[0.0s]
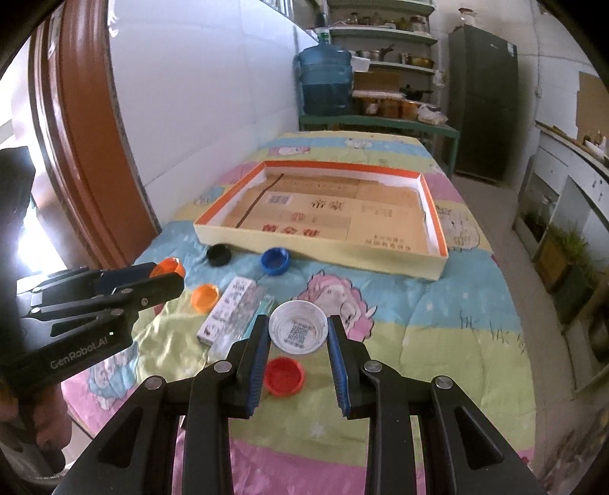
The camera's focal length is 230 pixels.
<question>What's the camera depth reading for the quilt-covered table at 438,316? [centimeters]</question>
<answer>19.2 centimetres.</answer>
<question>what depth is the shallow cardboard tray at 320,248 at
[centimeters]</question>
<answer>24.2 centimetres.</answer>
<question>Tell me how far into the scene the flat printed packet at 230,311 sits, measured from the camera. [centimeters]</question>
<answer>20.6 centimetres.</answer>
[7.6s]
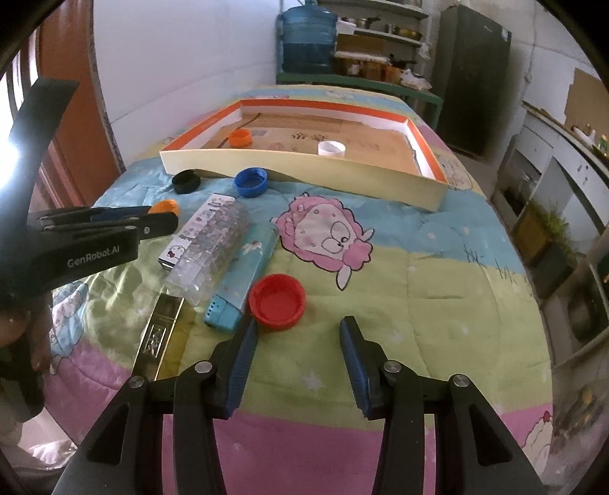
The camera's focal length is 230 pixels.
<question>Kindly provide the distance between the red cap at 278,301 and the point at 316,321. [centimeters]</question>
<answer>2.5 centimetres.</answer>
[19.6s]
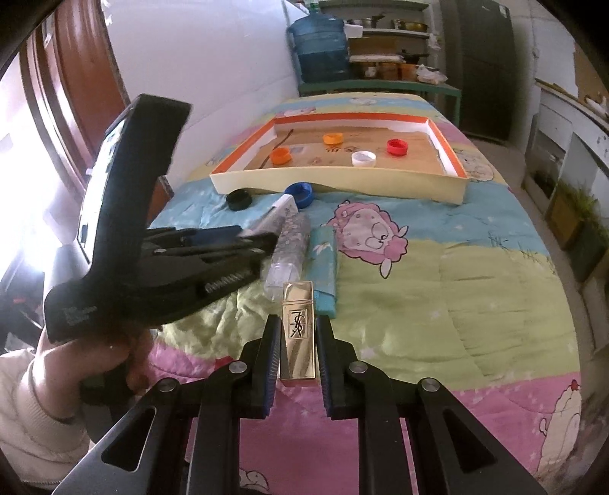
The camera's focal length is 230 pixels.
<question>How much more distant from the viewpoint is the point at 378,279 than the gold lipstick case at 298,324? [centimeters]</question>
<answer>5.0 centimetres.</answer>
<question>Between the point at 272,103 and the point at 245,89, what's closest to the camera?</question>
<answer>The point at 245,89.</answer>
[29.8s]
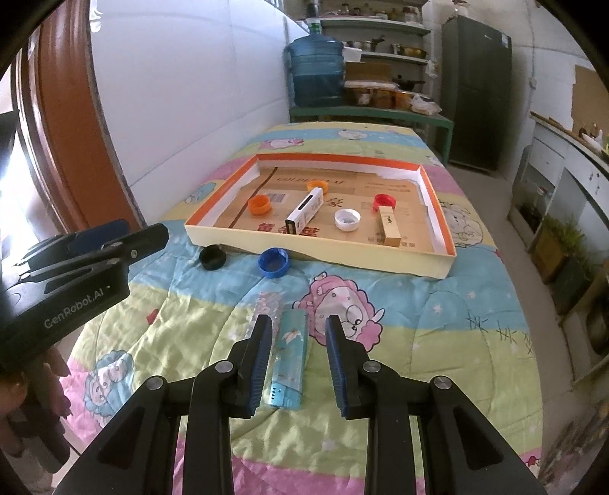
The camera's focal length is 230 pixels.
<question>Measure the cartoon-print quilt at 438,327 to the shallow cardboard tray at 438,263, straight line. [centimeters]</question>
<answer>6.2 centimetres.</answer>
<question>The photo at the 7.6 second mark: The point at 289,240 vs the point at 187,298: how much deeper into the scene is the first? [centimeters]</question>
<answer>4.8 centimetres.</answer>
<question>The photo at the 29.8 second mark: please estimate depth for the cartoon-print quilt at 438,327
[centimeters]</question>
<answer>17.6 centimetres.</answer>
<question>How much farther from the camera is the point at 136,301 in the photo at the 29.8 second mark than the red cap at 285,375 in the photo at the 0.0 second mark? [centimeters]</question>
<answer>5.4 centimetres.</answer>
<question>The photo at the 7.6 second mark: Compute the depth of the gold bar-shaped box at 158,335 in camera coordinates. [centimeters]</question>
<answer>10.3 centimetres.</answer>
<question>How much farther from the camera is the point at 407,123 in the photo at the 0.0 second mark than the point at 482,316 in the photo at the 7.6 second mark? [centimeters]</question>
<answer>76.8 centimetres.</answer>
